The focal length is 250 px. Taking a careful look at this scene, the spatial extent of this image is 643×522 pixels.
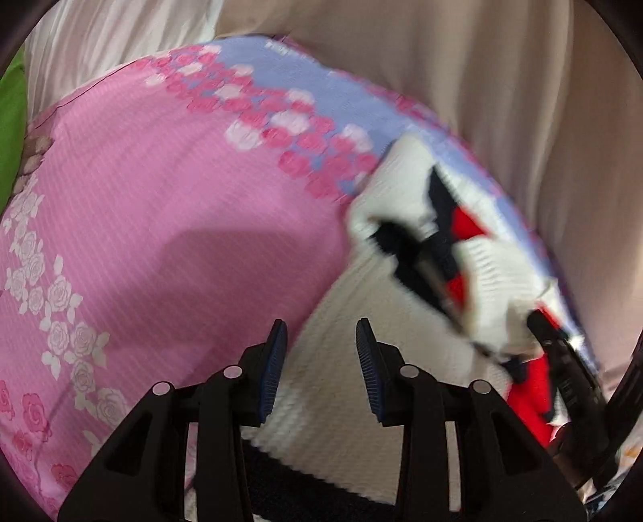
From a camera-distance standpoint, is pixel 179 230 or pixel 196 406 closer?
pixel 196 406

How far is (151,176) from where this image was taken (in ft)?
0.460

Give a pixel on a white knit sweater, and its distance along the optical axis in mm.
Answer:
[402,305], 161 mm

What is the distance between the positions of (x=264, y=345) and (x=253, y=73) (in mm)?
318

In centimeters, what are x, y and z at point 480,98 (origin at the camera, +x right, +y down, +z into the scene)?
(27.8, -28.6, 29.5)

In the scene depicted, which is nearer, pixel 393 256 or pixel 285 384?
pixel 285 384

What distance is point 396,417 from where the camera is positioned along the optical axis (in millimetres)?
63

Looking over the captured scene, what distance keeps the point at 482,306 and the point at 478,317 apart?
0.010 meters

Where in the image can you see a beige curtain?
(502, 80)

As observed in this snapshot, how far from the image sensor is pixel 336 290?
148 millimetres

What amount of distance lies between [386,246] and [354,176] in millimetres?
78

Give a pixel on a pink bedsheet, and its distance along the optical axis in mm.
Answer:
(161,221), 132 mm

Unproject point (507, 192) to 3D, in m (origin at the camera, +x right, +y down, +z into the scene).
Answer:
(0.379, -0.140, 0.385)

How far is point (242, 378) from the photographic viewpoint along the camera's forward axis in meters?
0.073

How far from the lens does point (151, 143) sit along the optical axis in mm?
150

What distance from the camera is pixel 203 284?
12.7 centimetres

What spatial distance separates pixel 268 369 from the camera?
0.267 feet

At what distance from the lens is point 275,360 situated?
0.302 feet

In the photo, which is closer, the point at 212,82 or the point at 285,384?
the point at 285,384

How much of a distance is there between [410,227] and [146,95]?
29.8cm
